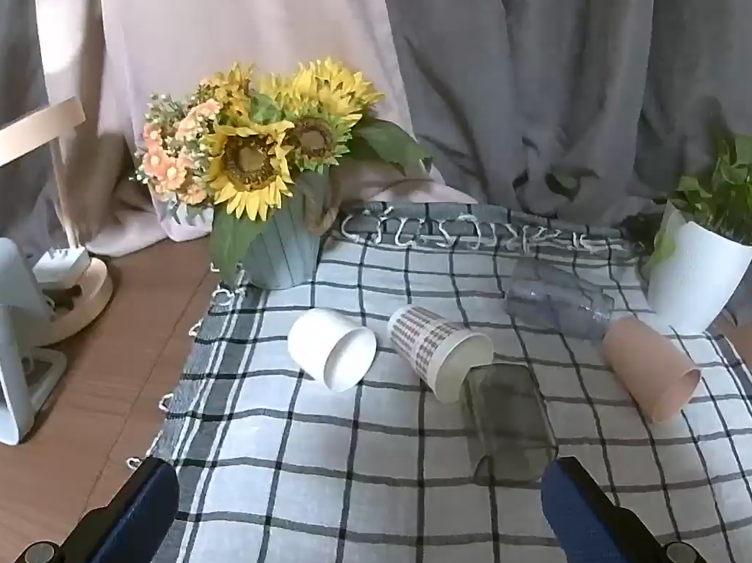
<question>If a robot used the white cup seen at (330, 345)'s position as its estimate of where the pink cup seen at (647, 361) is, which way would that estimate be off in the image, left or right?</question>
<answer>Left.</answer>
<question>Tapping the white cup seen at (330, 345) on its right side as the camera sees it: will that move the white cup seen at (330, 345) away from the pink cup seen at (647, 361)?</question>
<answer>Yes.</answer>
